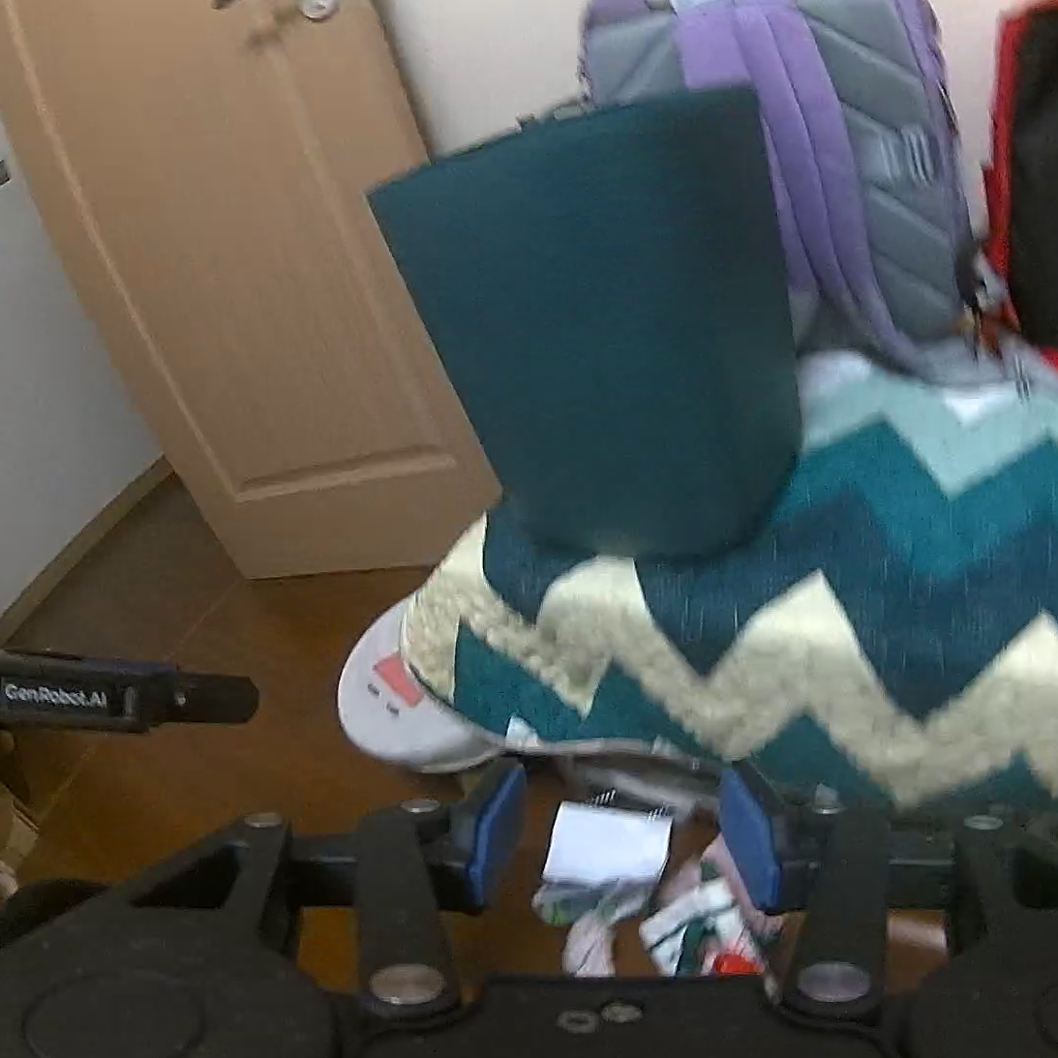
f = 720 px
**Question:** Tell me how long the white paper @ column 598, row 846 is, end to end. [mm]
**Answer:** It comes to about 127 mm.

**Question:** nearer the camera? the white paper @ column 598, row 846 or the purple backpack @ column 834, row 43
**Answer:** The purple backpack is the nearer one.

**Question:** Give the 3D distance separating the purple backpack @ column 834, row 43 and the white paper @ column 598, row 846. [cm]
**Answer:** roughly 79.6 cm

